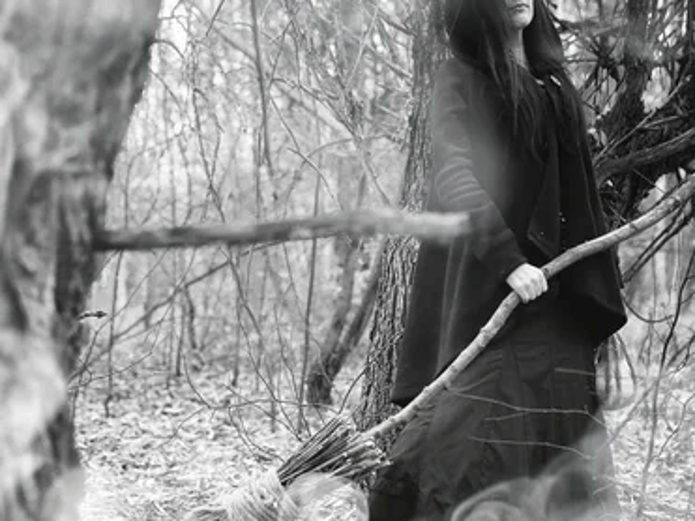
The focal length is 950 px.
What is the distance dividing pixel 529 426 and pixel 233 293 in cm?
772

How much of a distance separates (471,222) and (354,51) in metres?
2.20

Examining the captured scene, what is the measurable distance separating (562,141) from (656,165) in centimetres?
99

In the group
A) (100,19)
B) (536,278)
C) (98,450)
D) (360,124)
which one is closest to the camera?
(100,19)

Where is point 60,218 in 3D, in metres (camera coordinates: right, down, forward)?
(-0.40, -0.06, 1.31)

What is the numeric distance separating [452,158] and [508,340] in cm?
50

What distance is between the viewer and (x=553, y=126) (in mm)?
2663

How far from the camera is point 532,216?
2.61 metres

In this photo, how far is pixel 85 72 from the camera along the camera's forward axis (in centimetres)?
130

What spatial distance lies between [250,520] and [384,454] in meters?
0.59

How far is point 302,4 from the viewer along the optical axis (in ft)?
12.4

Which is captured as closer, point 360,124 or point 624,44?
point 624,44

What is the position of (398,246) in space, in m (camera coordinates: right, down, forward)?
(0.17, -0.05, 3.25)

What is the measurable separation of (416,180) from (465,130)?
670 mm

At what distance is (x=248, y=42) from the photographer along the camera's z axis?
5702mm

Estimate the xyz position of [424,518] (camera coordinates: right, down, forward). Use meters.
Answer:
(0.19, 0.65, 2.39)

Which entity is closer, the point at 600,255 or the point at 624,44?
the point at 600,255

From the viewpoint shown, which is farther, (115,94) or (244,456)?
(244,456)

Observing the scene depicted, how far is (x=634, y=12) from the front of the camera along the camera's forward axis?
342 centimetres

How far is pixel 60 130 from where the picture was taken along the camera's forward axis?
129 cm

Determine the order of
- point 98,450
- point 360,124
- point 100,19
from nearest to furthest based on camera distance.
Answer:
point 100,19 < point 360,124 < point 98,450

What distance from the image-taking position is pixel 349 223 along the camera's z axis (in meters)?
1.24

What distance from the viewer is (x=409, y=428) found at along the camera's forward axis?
2497 millimetres
